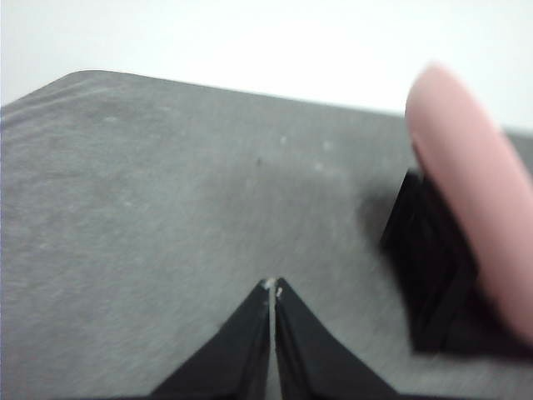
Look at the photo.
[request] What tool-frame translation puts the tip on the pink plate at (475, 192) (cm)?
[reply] 10.2 cm right, 0.7 cm up, 7.8 cm forward
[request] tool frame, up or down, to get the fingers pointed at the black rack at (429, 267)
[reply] down
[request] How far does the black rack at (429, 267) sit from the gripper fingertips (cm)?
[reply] approx. 18.1 cm
